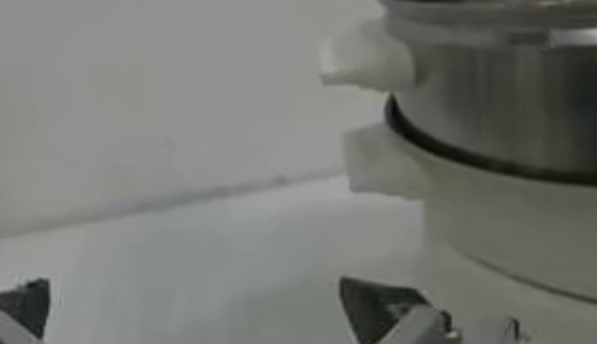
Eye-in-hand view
Tell me how far into the scene point column 578, row 320 sits, measured from the camera. Reply in plain English.
Answer: 330 millimetres or so.
How much is the distance from point column 170, row 254 to point column 234, row 129? Reply in plain English.
Answer: It's about 152 millimetres.
Is the camera closer to point column 197, row 292 than to point column 280, row 49? (Y/N)
Answer: Y
Where along the depth axis is point column 507, row 14, counting from the camera? Reply in plain English.
Answer: 296 millimetres from the camera.
Checking: how far is point column 234, row 129 from my camera right now? Reply in plain English.
Answer: 728 millimetres or so.
i need the depth for point column 170, row 254
Reply in plain English.
Answer: I'd say 646 millimetres.
camera to point column 153, row 252 distance pls
Reply in plain English.
Answer: 655 millimetres from the camera.
